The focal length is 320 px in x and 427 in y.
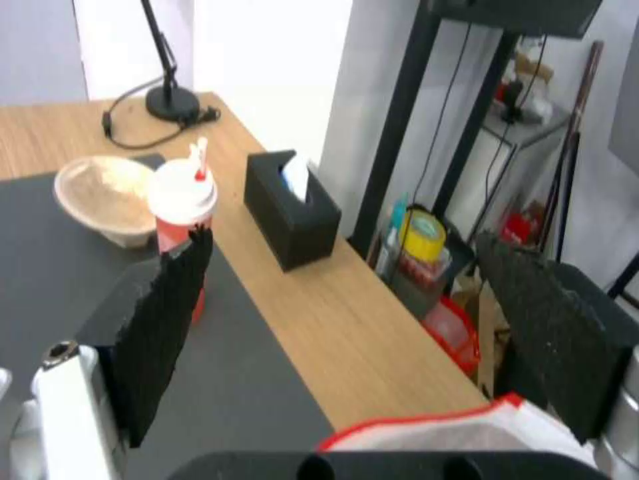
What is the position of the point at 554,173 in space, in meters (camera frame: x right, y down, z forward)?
(1.671, -0.350, 2.276)

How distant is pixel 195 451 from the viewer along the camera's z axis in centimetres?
41.9

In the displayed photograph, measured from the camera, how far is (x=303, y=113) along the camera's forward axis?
818 millimetres

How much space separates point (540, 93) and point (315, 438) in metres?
2.254

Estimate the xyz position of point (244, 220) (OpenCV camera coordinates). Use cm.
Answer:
(-17.1, -3.1, 73.2)

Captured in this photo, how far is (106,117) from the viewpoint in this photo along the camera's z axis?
0.801 meters

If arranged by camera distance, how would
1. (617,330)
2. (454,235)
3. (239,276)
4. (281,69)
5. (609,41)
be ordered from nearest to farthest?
(617,330), (239,276), (281,69), (454,235), (609,41)

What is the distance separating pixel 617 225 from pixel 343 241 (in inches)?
91.51

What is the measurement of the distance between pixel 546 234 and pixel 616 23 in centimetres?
100.2

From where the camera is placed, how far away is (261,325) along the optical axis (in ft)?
1.867

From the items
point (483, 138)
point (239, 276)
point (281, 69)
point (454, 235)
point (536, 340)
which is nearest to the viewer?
point (536, 340)

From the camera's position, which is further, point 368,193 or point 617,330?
point 368,193

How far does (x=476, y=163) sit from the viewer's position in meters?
1.553

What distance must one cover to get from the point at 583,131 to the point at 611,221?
0.485 metres

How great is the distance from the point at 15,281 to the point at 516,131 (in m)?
1.833

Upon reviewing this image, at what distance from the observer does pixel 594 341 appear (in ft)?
0.256

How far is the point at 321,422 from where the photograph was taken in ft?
1.602

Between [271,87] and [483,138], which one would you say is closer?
[271,87]

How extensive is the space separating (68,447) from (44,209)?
2.392ft

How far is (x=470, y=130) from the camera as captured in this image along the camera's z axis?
114.6 centimetres

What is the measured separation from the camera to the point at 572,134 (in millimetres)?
1996

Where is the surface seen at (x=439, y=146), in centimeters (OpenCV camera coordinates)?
(41.1, -23.8, 110.8)

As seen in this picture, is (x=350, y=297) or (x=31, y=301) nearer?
(x=31, y=301)
